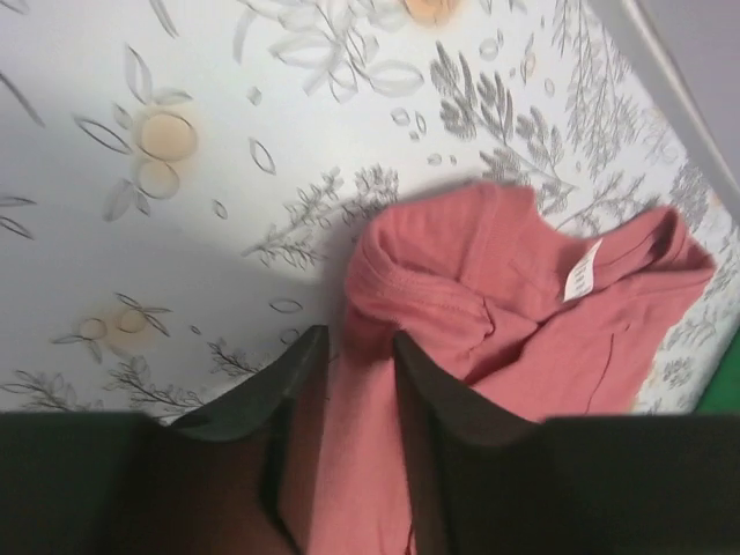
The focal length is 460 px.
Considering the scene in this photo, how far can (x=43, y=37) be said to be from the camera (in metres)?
0.085

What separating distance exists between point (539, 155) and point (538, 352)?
9.4cm

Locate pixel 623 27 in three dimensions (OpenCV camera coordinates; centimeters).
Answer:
(11.1, -10.7, 18.9)

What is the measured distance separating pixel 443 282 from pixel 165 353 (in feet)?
0.298

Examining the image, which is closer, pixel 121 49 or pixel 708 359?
pixel 121 49

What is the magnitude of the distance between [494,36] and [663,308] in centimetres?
22.2

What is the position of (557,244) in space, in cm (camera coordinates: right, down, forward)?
(9.2, -1.7, 21.1)

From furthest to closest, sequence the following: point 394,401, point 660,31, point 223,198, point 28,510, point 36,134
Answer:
point 660,31, point 394,401, point 223,198, point 36,134, point 28,510

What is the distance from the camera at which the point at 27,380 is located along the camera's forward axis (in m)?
0.105

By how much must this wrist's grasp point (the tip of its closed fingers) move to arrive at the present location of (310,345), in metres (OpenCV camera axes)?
(-0.012, -0.001, -0.028)

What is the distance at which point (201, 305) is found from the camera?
124 millimetres

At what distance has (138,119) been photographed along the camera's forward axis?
9.9 centimetres

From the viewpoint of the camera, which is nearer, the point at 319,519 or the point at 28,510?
the point at 28,510

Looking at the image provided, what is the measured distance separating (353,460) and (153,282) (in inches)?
3.95

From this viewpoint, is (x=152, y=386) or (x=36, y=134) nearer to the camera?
(x=36, y=134)

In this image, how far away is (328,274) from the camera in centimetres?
14.5

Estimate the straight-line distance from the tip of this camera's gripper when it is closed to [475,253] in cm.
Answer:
5.7

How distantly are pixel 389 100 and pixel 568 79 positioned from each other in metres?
0.091

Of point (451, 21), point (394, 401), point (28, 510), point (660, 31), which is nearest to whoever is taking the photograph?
point (28, 510)

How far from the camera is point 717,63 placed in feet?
0.793

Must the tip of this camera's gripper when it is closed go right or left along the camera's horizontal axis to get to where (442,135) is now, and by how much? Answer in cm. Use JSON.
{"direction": "right", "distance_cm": 2.9}

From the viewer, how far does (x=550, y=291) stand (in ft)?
0.722

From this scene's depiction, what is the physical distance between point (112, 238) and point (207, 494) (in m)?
0.078

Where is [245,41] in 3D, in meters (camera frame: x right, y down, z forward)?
(-0.027, -0.057, 0.106)

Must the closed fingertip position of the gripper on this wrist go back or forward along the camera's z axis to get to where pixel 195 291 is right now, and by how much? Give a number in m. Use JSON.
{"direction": "back", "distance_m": 0.028}

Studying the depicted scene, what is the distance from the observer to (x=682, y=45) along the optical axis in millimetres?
223

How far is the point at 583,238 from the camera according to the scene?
9.17 inches
